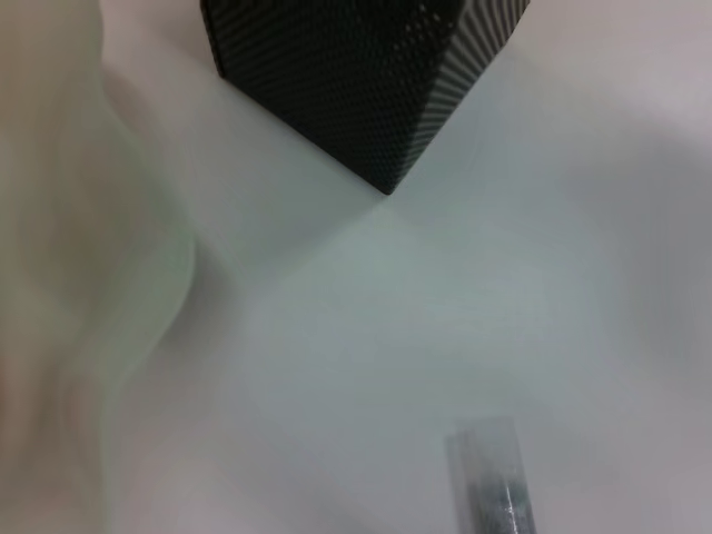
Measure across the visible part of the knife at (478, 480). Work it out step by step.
Physical size ≈ 2.3 cm
Edges: (450, 486), (524, 473)
Size in pixels = √((524 - 450)² + (486 - 473)²) = 75 px
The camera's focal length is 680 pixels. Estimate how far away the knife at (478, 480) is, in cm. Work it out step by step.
Depth = focal length · physical size / size in pixels = 680 · 2.3 / 75 = 20.9 cm
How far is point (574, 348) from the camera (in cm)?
21.8
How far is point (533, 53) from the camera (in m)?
0.24
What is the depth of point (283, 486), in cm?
20.4
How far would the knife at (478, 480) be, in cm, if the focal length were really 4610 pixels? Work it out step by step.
Depth = focal length · physical size / size in pixels = 4610 · 2.3 / 75 = 141.4 cm
